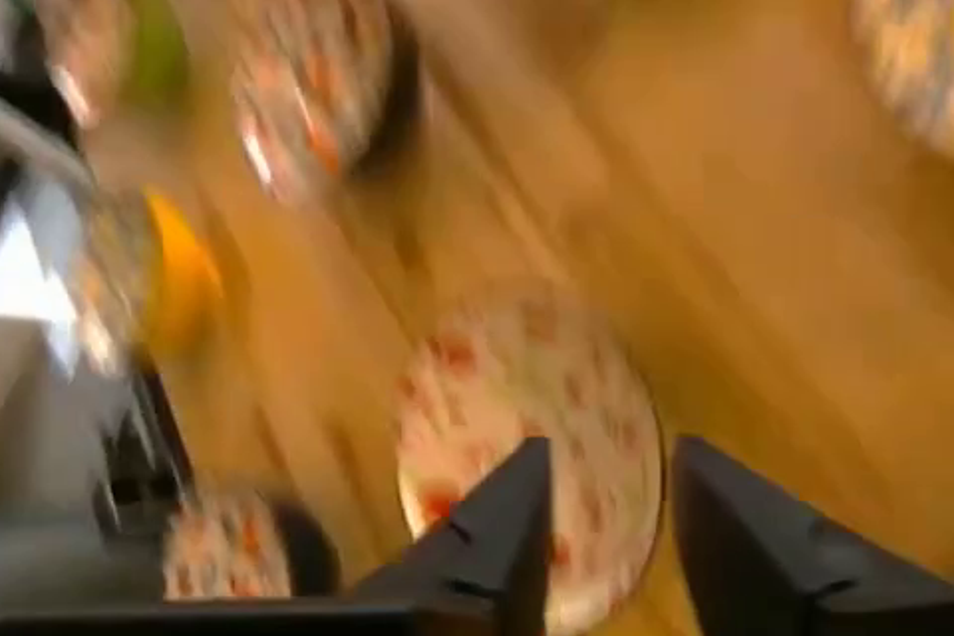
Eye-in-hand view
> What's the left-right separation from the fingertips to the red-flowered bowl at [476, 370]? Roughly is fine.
4 centimeters left
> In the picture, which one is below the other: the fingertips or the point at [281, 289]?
the fingertips
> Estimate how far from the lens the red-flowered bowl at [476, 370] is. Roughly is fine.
25 centimeters
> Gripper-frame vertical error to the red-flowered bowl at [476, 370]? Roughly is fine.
4 centimeters down
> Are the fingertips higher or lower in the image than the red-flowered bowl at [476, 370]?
lower
